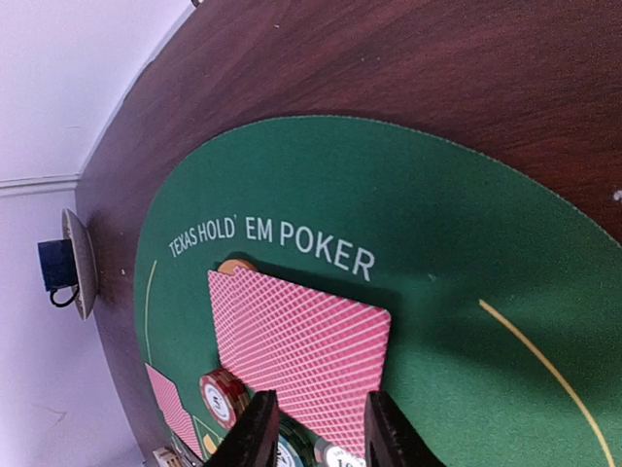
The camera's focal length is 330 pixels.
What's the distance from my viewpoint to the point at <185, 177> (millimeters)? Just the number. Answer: 194
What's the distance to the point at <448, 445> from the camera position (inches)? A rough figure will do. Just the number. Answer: 4
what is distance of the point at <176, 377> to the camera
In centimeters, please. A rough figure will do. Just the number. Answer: 26
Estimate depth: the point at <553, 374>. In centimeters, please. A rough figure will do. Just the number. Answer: 7
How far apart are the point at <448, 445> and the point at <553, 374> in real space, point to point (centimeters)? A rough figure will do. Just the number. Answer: 5
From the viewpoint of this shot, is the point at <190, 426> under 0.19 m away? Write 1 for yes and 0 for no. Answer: 0
